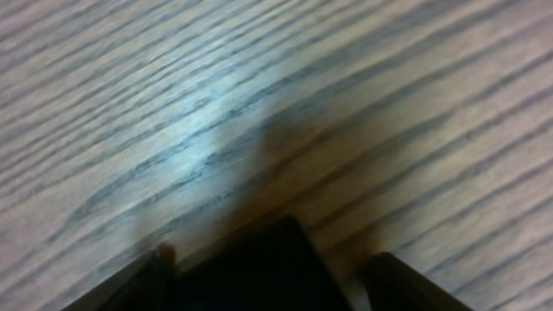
Input: Say the depth of the surface at [437, 213]. Give it in inches. No need to be exact. Tell me briefly.
Output: About 4 inches.
Input: Say the depth of the surface at [492, 62]. Give it in inches. No need to be exact. Tell me briefly.
Output: About 4 inches.
Input: Say the depth of the surface at [134, 153]. Give it in inches. No need to be exact. Tell me briefly.
Output: About 4 inches.
Input: Say the depth of the surface at [397, 17]. Give it in inches. No need to be exact. Tell me briefly.
Output: About 4 inches.
Input: Say the depth of the surface at [204, 3]. Give it in inches. No need to be exact. Tell me briefly.
Output: About 4 inches.
Input: Say the depth of the surface at [283, 202]. Give it in inches. No need to be exact. Tell me briefly.
Output: About 4 inches.
Input: Checking: how far is the surface at [520, 72] from my camera right now in inches? No need to be exact. Answer in a sentence.
Output: It's 4 inches away.
Input: How far is the surface at [437, 213] from the surface at [492, 62] in inches? No need to be exact. Tell me briefly.
Output: roughly 2 inches
